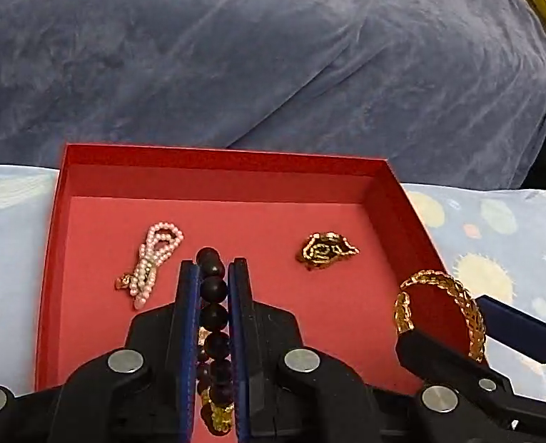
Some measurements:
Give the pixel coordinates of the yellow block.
This image doesn't seem to have a yellow block in it.

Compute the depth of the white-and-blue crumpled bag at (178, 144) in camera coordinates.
I can't see the white-and-blue crumpled bag here.

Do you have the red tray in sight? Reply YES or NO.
YES

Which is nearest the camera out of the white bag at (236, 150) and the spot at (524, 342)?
There isn't a white bag in this view.

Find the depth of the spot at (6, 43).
It's 55.1cm away.

